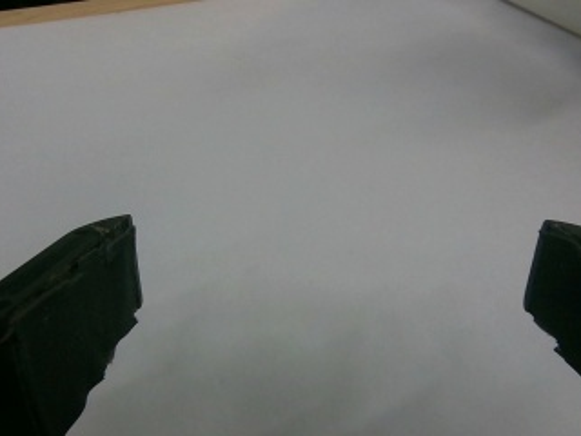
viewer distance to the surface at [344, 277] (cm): 17.3
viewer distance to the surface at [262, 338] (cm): 15.3
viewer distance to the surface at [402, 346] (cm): 15.3
